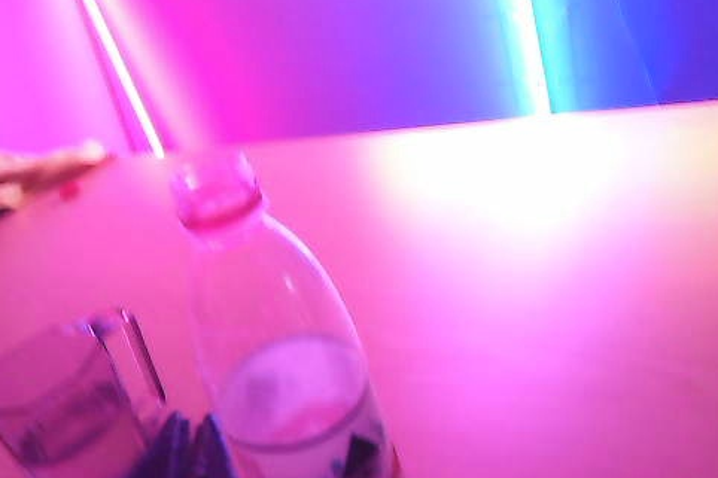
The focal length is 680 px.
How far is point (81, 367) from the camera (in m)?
0.399
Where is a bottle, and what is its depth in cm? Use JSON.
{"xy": [282, 361], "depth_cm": 25.0}
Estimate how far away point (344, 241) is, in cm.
64.7
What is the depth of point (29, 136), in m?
2.421
